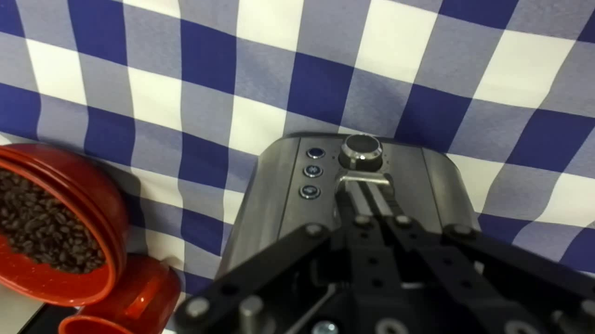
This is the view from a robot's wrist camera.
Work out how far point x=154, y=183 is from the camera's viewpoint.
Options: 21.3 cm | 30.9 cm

30.9 cm

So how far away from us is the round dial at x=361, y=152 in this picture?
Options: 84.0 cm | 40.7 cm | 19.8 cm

19.8 cm

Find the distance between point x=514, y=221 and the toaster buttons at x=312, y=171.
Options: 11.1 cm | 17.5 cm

17.5 cm

